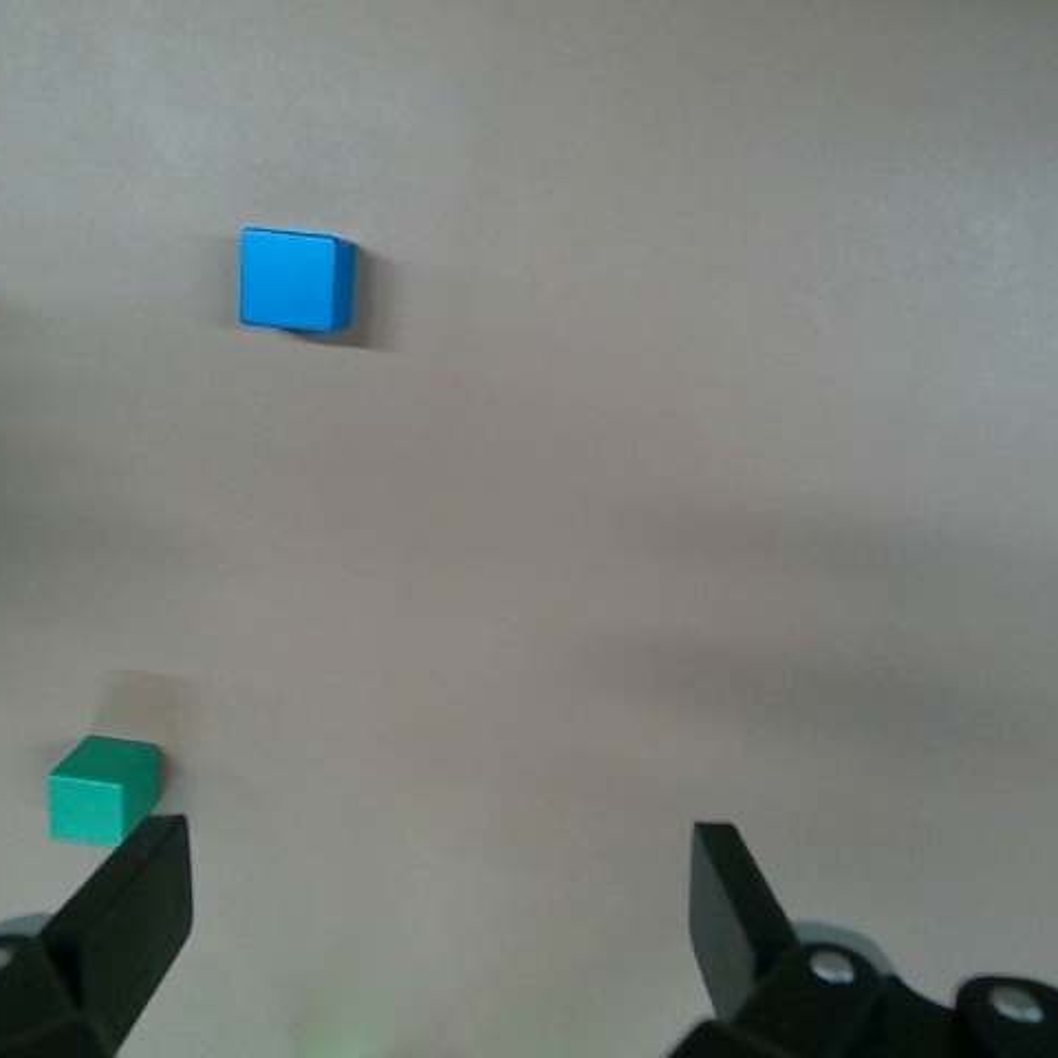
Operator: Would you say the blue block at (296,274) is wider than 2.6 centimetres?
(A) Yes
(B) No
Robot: A
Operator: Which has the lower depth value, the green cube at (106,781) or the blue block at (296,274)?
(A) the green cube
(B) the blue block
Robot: B
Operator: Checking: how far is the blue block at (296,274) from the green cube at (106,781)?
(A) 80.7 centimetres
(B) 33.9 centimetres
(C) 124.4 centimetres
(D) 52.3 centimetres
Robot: B
